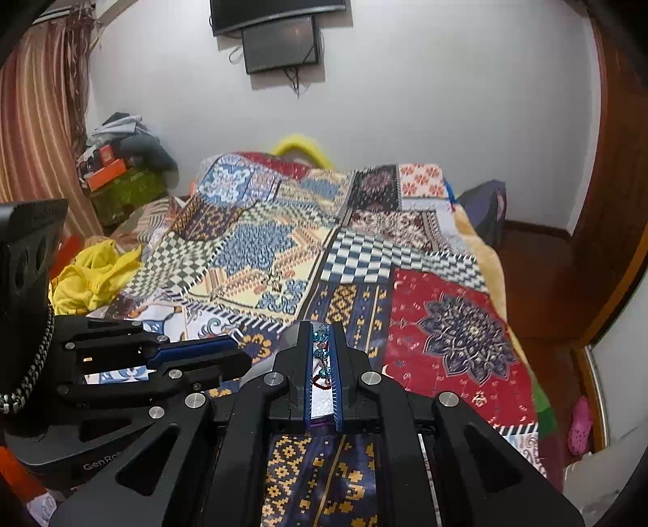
(1) please estimate depth for the spot at pixel (405, 268)
(in cm) Leave out the unit.
Solution: 31.5
(2) How far is the spot at pixel (370, 248) from where the picture was taken? (in cm) Leave out the unit.
Solution: 34.4
(3) Could you estimate how much farther the spot at pixel (407, 160) is from the camera than the spot at pixel (316, 446)? (in cm) Leave out the unit.
Solution: 108.9
(4) Depth-wise, the spot at pixel (492, 136) or the spot at pixel (274, 472): which comes first?
Solution: spot at pixel (274, 472)
(5) What depth would a depth sensor at the camera report for the spot at pixel (223, 184)? (in cm) Leave out the unit.
Solution: 60.4
